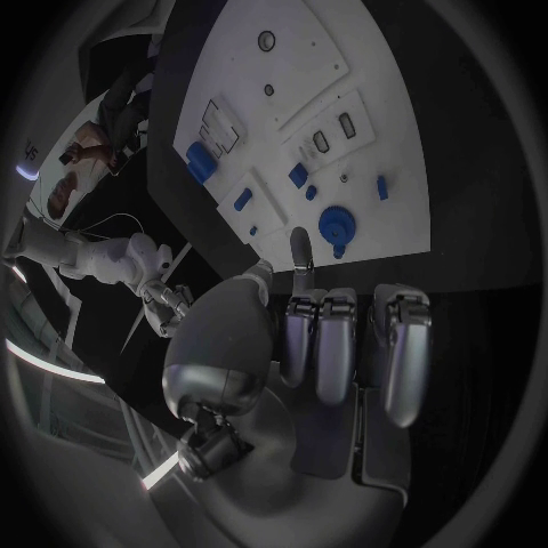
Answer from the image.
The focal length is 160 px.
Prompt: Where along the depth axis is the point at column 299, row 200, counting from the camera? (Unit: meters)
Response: Its depth is about 0.241 meters.

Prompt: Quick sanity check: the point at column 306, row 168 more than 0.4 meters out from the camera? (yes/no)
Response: no

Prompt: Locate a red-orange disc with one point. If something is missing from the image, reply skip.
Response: skip

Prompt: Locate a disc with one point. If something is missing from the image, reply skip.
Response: column 337, row 224

